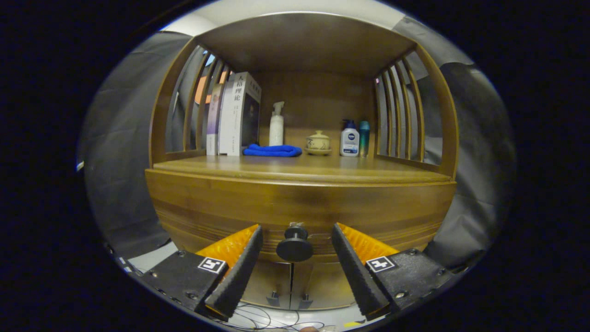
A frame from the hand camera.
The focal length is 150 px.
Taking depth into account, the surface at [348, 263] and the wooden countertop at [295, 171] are 5 inches apart.
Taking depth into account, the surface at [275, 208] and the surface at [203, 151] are 12 inches apart.
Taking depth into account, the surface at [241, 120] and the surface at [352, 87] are 16 inches apart.
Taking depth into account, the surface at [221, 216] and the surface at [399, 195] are 9 inches apart.
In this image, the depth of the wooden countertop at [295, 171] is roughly 7 inches.
